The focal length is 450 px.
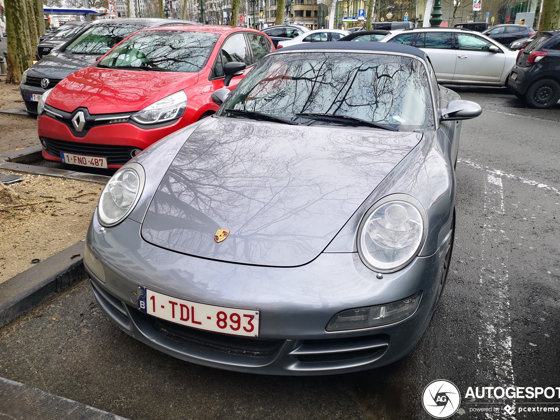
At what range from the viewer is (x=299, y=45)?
359 centimetres

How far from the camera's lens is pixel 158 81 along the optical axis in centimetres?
476

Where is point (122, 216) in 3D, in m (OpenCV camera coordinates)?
(-0.73, 0.03, 2.10)

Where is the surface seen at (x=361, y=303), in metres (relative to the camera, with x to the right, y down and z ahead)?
(0.30, 0.35, 1.69)

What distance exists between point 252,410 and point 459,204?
309 cm

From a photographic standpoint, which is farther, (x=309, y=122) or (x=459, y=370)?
(x=309, y=122)

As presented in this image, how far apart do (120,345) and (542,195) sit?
4.15m

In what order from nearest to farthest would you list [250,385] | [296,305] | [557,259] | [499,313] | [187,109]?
[296,305]
[250,385]
[499,313]
[557,259]
[187,109]

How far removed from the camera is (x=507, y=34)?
2250 centimetres

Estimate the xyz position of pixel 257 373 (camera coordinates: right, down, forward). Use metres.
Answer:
(-0.09, 0.64, 1.78)

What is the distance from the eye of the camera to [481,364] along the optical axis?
2158 millimetres

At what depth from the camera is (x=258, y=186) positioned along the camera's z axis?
215 centimetres

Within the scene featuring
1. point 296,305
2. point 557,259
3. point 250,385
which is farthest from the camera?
point 557,259

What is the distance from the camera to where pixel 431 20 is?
17.2 meters

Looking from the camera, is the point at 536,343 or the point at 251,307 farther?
the point at 536,343

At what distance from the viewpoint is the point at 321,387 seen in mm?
2015

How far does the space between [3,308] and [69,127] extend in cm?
249

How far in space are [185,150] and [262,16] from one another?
75.9 meters

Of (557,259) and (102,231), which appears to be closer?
(102,231)

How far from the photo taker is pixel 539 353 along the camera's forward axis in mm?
2238

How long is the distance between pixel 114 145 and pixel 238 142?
2147 mm

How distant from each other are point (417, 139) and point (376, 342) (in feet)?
4.14

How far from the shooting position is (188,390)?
1964 millimetres
